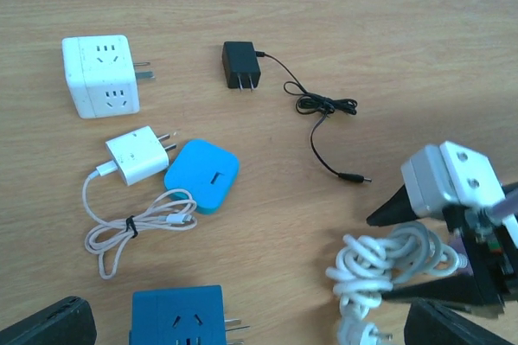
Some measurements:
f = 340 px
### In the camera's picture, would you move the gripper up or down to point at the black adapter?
up

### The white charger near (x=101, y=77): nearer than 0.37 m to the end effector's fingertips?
Yes.

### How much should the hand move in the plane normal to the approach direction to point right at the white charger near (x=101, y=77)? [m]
0.13 to the left, then 0.04 up

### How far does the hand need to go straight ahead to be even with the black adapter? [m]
0.33

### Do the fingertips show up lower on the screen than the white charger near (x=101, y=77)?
Yes.

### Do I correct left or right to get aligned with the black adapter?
left

